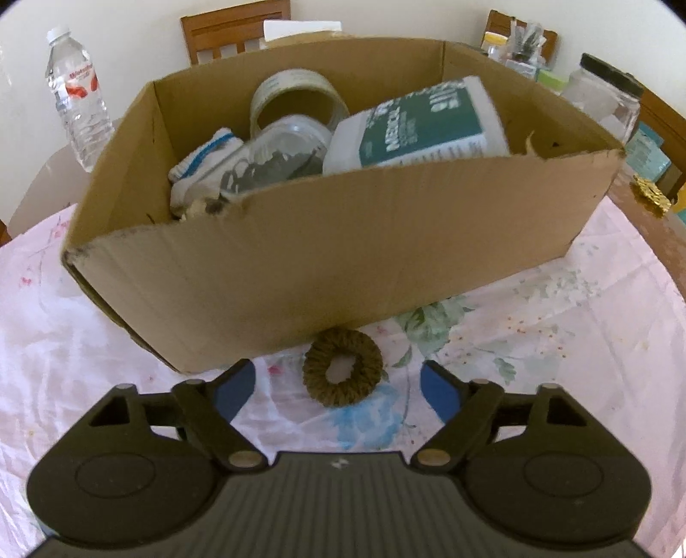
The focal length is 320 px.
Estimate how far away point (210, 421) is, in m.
0.075
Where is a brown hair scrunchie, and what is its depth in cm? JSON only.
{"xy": [342, 372], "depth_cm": 16.1}
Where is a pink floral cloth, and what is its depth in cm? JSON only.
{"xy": [558, 344], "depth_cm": 16.7}
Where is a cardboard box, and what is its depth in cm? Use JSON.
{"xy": [343, 241], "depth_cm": 10.8}
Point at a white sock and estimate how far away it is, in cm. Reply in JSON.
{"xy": [206, 161], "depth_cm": 21.2}
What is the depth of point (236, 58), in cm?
20.6
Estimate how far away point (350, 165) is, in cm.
13.2
